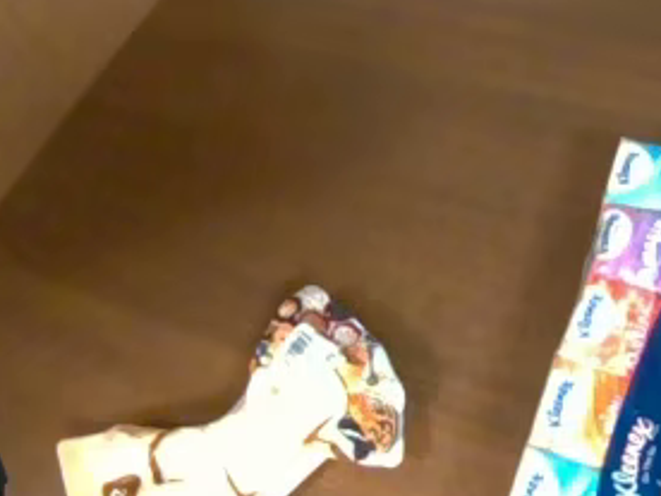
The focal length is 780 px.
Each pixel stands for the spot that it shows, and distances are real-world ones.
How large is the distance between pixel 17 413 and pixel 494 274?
13.81 inches

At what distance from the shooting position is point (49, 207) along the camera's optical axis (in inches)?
27.30

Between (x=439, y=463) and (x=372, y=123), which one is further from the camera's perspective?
(x=372, y=123)

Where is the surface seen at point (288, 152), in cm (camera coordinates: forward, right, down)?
(64.8, -3.2, -7.9)

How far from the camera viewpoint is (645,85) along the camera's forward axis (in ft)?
1.91

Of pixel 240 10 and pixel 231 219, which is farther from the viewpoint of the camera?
pixel 240 10

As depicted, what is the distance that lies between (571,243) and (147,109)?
40.3cm

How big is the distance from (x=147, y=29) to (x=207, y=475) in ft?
1.54

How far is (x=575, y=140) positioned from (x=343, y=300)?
8.40 inches

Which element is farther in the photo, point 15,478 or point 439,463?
point 439,463

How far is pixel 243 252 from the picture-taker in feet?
2.00

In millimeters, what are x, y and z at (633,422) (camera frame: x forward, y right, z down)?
(404, 162, 94)

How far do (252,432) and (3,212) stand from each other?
1.107 ft

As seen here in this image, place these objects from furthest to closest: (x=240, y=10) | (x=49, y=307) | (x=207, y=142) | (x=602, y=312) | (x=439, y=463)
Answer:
(x=240, y=10), (x=207, y=142), (x=49, y=307), (x=439, y=463), (x=602, y=312)

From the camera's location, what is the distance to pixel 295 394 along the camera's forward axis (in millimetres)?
498

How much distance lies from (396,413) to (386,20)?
1.236 ft

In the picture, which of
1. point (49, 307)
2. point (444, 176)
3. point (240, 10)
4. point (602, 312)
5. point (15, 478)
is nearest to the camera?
point (15, 478)

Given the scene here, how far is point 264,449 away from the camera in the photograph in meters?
0.50

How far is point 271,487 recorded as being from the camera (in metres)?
0.50

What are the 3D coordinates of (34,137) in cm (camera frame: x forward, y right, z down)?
(72.6, -25.8, -9.9)

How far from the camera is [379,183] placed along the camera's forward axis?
0.60 meters

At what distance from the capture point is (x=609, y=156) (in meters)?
0.56

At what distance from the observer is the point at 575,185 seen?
0.55 metres
